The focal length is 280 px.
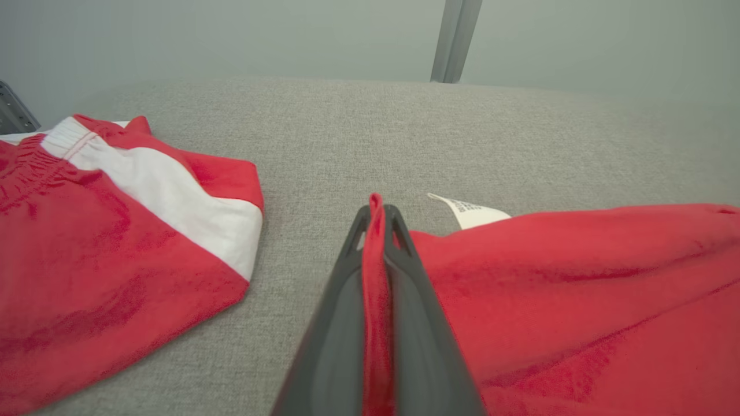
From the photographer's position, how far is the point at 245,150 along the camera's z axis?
0.222m

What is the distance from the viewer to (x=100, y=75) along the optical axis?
0.589 meters

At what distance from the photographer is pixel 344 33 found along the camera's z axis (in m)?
0.561

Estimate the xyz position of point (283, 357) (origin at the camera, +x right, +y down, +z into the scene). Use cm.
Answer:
(-3.9, 7.2, 12.7)

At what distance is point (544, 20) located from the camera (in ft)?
1.837

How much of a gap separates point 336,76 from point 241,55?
0.655 feet

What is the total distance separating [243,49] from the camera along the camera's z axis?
571 millimetres

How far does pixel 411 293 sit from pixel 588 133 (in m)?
0.296

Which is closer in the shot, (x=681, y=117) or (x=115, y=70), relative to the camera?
(x=681, y=117)

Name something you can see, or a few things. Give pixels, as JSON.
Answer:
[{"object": "red hem", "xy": [376, 242]}]

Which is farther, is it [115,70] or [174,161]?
[115,70]

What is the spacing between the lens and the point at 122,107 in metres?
0.281

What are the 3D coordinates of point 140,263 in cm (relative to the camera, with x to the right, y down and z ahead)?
(-10.1, 2.9, 12.1)

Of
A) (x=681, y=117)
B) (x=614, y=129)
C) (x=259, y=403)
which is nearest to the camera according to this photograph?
(x=259, y=403)

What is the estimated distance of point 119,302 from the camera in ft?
0.373

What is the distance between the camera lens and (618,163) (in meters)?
0.235

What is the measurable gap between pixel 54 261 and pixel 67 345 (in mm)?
35

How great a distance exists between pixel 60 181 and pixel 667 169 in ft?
1.415
